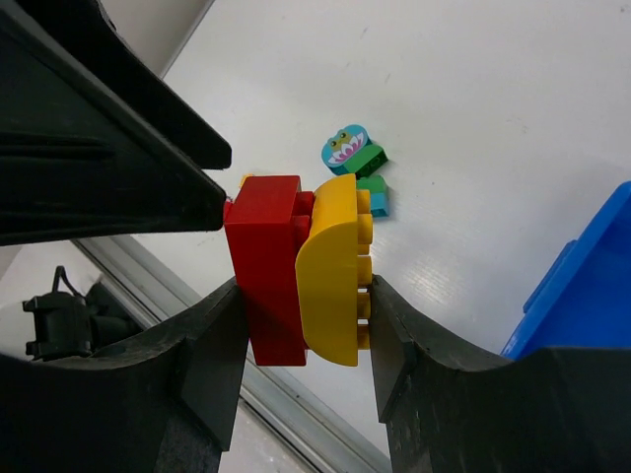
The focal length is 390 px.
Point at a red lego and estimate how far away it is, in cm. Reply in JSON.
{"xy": [268, 217], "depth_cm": 11.3}
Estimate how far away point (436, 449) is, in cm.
6.4
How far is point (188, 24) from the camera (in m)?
0.70
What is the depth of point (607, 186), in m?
0.39
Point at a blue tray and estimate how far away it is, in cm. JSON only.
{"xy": [579, 307], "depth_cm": 36.9}
